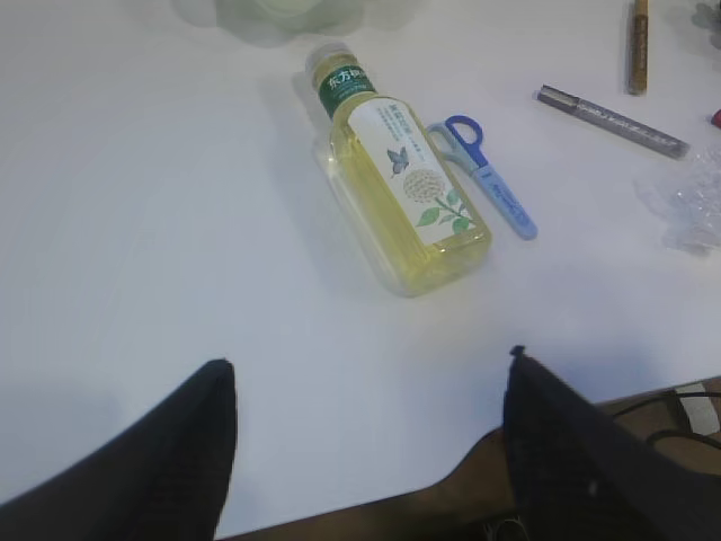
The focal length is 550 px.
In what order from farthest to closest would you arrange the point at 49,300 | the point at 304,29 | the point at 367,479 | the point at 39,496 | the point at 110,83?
1. the point at 304,29
2. the point at 110,83
3. the point at 49,300
4. the point at 367,479
5. the point at 39,496

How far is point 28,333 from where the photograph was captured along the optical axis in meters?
0.359

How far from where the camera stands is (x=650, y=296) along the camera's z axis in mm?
406

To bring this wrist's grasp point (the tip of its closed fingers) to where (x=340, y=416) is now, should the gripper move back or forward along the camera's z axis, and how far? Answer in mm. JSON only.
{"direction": "forward", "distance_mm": 231}

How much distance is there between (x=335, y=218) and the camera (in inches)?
16.38

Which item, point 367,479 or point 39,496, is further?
point 367,479

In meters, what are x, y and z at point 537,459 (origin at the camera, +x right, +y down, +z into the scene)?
(0.032, 0.037, 0.101)

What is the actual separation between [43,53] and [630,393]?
52.4 cm

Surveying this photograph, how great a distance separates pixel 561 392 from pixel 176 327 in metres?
0.312

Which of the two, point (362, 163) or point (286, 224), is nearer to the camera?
point (362, 163)

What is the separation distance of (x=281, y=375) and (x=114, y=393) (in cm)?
10.2

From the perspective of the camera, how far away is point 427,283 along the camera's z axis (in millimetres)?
375

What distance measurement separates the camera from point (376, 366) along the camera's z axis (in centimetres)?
36.7

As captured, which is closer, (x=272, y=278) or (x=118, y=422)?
(x=118, y=422)

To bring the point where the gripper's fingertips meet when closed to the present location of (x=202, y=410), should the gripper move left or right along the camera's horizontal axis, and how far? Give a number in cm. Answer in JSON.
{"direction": "left", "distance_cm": 3.0}

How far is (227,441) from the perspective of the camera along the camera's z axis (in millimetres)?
112

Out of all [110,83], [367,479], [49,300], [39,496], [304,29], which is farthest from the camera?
[304,29]

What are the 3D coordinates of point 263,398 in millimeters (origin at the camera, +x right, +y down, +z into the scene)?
(-62, 93, 352)

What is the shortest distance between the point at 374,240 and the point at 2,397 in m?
0.258

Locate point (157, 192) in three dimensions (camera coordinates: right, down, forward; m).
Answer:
(-0.152, -0.044, 0.414)

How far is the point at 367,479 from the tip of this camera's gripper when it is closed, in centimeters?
24.0

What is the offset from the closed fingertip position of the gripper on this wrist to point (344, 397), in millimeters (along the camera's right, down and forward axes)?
(-13, 62, 236)

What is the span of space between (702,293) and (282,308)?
30.7cm

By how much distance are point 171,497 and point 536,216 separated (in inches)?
15.31

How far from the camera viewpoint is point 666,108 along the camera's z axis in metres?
0.494

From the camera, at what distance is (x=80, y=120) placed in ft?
1.439

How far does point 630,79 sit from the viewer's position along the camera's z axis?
50.2 cm
